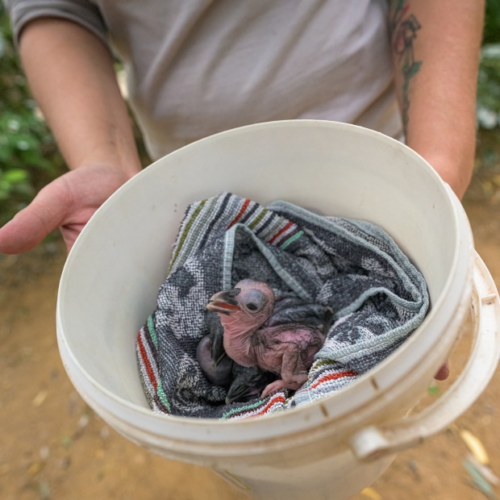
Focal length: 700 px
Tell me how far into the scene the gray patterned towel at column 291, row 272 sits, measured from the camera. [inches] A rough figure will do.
approximately 24 in
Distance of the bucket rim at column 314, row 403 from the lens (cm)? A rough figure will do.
approximately 40 cm
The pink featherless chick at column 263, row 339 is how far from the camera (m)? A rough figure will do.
approximately 0.56 m
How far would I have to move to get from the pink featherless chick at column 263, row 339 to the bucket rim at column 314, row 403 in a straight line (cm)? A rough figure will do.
approximately 16 cm
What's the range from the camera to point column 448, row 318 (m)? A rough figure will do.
approximately 0.43 m
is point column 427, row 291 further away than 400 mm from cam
yes
